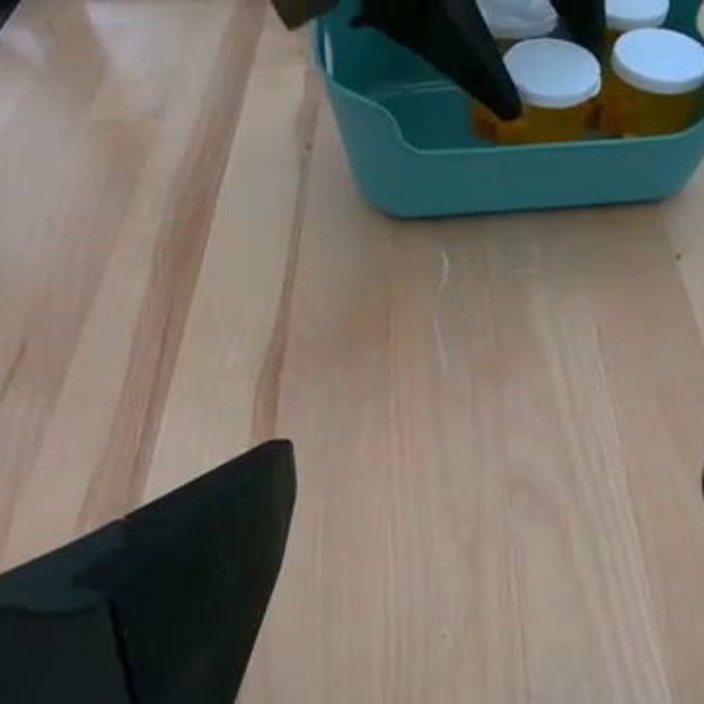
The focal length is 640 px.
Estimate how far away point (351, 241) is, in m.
0.317
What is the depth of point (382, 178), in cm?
29.9
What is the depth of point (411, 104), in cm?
37.7
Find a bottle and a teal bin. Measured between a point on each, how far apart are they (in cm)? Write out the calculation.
Bottle: at (661, 61), depth: about 28.9 cm
Teal bin: at (431, 173), depth: about 29.0 cm
Difference in the image plane: about 11.8 cm
Depth difference = 29.0 - 28.9 = 0.1 cm
Straight-line distance = sqrt(difference in the image plane^2 + depth difference^2) = sqrt(11.8^2 + 0.1^2) = 11.8 cm
